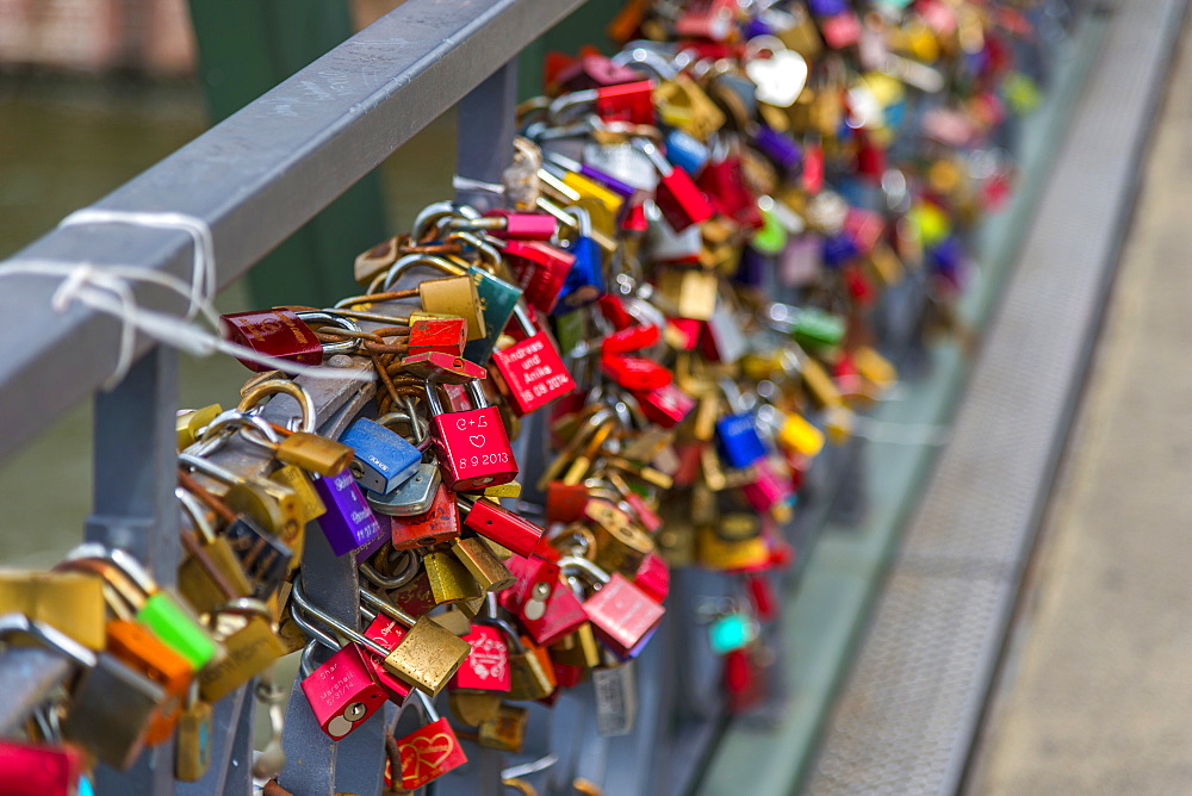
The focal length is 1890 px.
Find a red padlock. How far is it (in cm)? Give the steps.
Location: (471, 442)
Endpoints: (433, 375), (494, 485)
Size in pixels = √((494 - 433)² + (485 - 375)²) = 126 px
Real size ≈ 6.2 cm
Distance from the camera = focal length × real size / size in pixels = 1890 × 6.2 / 126 = 93.0 cm
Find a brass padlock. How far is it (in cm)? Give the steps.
Location: (241, 648)
Endpoints: (213, 702), (262, 603)
Size in pixels = √((262 - 213)² + (702 - 603)²) = 110 px
Real size ≈ 4.5 cm
Distance from the camera = focal length × real size / size in pixels = 1890 × 4.5 / 110 = 77.3 cm
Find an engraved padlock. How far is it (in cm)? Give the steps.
Location: (285, 335)
Endpoints: (225, 330), (355, 341)
Size in pixels = √((355 - 225)² + (341 - 330)²) = 130 px
Real size ≈ 6.1 cm
Distance from the camera = focal length × real size / size in pixels = 1890 × 6.1 / 130 = 88.7 cm
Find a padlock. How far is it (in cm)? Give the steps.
Location: (409, 654)
Endpoints: (290, 599), (457, 666)
Size in pixels = √((457 - 290)² + (666 - 599)²) = 180 px
Real size ≈ 8.5 cm
Distance from the camera = focal length × real size / size in pixels = 1890 × 8.5 / 180 = 89.2 cm
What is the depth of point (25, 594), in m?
0.715
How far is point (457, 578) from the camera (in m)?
0.941
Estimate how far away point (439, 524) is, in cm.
92.0
